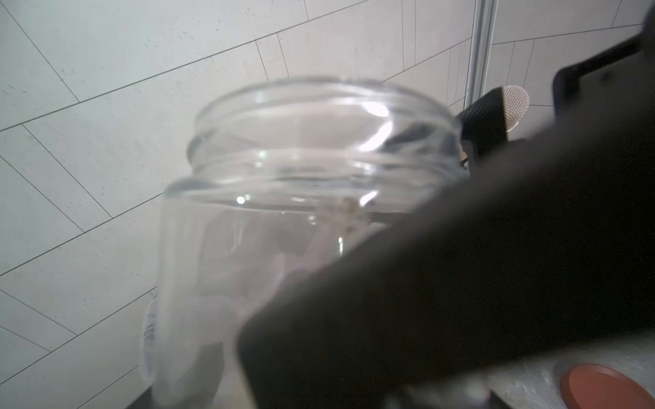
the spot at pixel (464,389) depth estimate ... 6.3 centimeters
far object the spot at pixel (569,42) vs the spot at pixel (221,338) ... the spot at pixel (569,42)
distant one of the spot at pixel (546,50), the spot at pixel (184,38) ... the spot at pixel (546,50)
